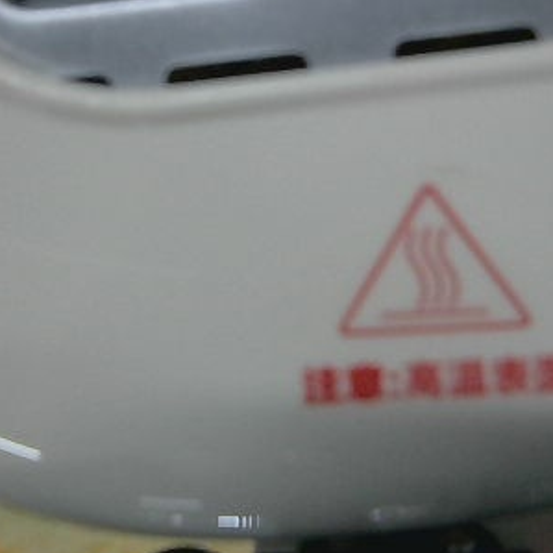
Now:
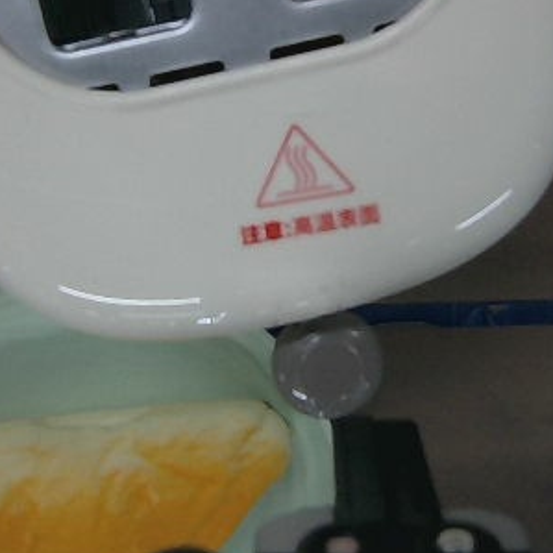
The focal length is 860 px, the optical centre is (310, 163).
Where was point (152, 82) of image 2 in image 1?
[172, 78]
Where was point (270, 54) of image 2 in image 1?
[396, 50]
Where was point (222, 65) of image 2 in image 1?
[304, 61]
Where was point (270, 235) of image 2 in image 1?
[360, 392]
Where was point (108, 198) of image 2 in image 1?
[66, 285]
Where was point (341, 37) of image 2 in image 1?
[531, 31]
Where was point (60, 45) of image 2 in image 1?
out of view
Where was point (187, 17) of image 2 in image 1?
out of view
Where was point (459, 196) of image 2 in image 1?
out of view
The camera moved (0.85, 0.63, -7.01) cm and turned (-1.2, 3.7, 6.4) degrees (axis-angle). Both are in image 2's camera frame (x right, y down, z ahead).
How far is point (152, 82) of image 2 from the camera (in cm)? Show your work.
Same point in image 1: (172, 78)
Lens distortion: small
Corrected for the turn = (172, 78) rotated by (1.2, -3.7, -6.4) degrees = (104, 78)
Shift in x = 104 − 152 = -48 px
Pixels from centre = 104 − 310 = -206 px
Depth = (focal length × move right − pixels from centre × move ahead) / shift = (860 × 0.85 − (-206) × (-7.01)) / (-48) = (731 − 1444.06) / (-48) = -713.06 / (-48) = 14.9 cm
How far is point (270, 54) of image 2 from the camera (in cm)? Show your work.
Same point in image 1: (396, 50)
Lens distortion: small
Corrected for the turn = (396, 50) rotated by (1.2, -3.7, -6.4) degrees = (326, 26)
Shift in x = 326 − 270 = 56 px
Pixels from centre = 326 − 310 = 16 px
Depth = (focal length × move right − pixels from centre × move ahead) / shift = (860 × 0.85 − 16 × (-7.01)) / 56 = (731 − (-112.16)) / 56 = 843.16 / 56 = 15.1 cm
